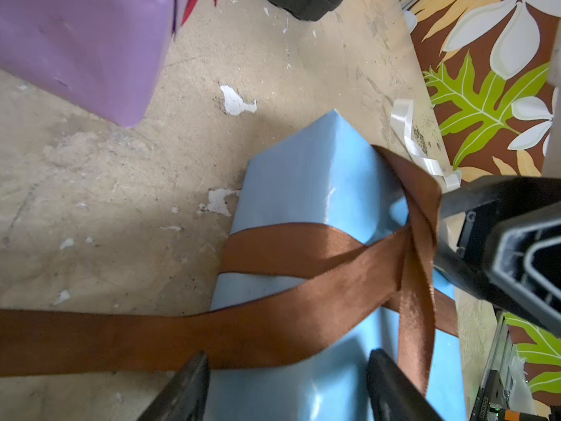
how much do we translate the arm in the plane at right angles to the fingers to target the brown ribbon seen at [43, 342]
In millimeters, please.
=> 90 mm to the left, then 9 mm up
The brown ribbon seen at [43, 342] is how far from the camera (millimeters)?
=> 93 mm
